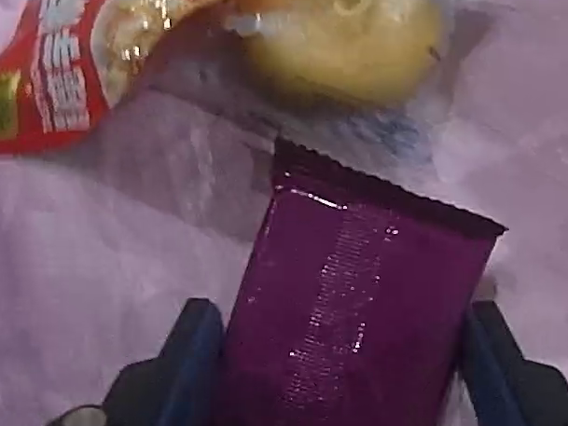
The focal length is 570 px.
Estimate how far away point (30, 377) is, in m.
0.113
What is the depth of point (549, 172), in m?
0.140
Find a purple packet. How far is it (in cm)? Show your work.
Location: (362, 275)
Opposite edges: (230, 318), (447, 384)
Size in pixels = √((447 - 230)² + (384 - 318)²) = 227 px
True size ≈ 4.5 cm
Depth = focal length · true size / size in pixels = 570 · 4.5 / 227 = 11.3 cm
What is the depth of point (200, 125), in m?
0.142
